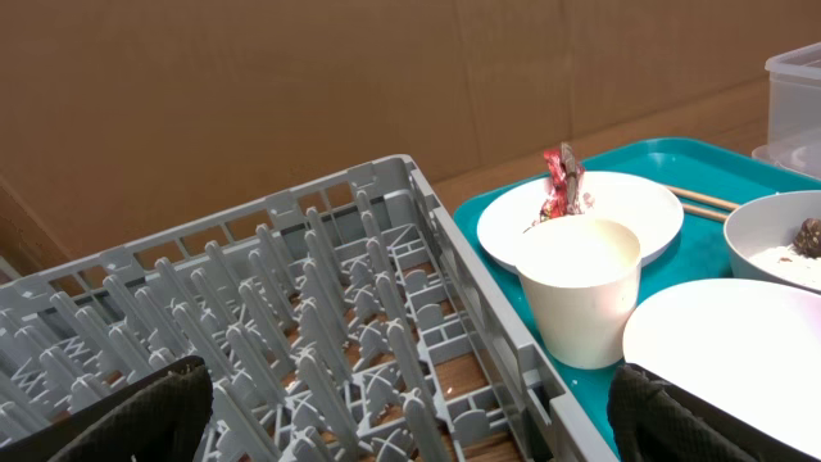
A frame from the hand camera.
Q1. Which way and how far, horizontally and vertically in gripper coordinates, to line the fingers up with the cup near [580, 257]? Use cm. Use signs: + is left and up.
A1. [-11.4, -6.7]

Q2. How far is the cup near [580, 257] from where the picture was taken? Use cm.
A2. 28.1

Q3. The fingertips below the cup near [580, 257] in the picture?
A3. yes

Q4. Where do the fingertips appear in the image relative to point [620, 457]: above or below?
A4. above

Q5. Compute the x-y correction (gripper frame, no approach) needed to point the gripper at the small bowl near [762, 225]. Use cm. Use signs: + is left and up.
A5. [-26.2, -5.9]

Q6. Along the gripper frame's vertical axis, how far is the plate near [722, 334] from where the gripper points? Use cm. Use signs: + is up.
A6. -9.0

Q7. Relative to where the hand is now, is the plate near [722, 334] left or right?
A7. right

